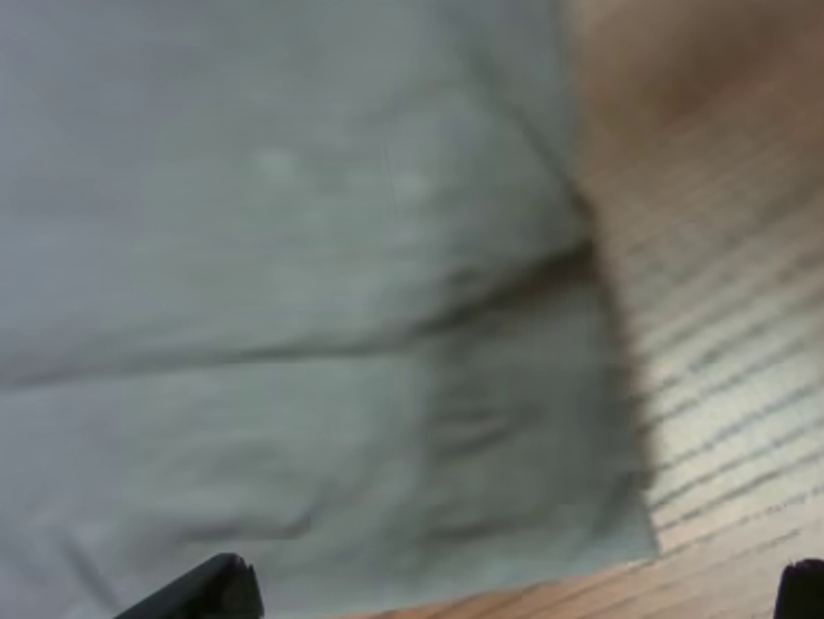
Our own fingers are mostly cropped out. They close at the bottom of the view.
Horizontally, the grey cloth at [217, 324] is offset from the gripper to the left.
